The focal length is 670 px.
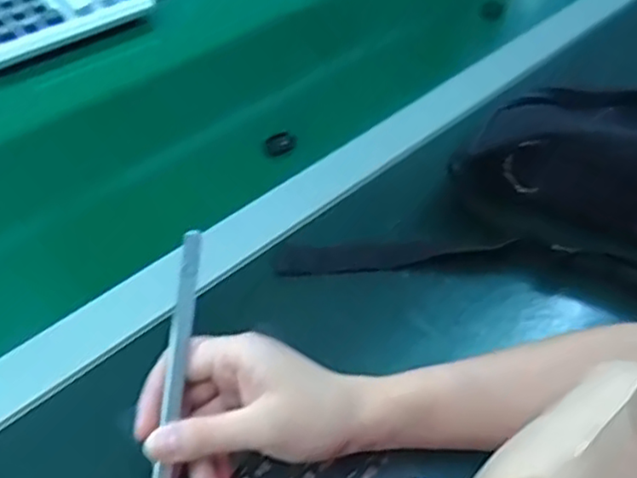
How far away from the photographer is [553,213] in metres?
0.521

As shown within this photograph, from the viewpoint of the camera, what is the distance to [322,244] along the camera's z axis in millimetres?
486

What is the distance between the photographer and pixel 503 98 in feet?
1.636

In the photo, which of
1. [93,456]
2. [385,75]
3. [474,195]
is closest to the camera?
[93,456]

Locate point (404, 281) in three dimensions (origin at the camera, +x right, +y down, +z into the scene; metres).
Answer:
(0.061, 0.030, 0.472)

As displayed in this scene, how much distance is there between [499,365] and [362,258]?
15.0cm

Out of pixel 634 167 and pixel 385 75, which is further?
pixel 385 75

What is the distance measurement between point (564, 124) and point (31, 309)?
0.893m

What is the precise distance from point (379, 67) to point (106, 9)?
1147 mm

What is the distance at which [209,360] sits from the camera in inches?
13.86

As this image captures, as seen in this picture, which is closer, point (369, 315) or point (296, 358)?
point (296, 358)

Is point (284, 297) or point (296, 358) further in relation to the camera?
point (284, 297)

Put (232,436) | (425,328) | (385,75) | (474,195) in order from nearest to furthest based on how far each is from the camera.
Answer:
(232,436) < (425,328) < (474,195) < (385,75)

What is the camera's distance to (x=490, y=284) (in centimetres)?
47.9

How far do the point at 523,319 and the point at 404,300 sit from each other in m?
0.084

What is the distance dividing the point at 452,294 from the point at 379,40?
1.335 meters

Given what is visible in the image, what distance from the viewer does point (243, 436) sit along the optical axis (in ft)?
1.098

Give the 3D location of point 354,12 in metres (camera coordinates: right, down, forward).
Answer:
(0.090, -0.545, 1.621)

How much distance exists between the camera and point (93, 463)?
1.274 ft

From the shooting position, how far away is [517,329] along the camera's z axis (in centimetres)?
45.6

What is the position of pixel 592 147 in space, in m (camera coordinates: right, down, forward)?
(0.199, -0.066, 0.480)

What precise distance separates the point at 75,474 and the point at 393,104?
1.564 m

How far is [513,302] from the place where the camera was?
1.534 feet
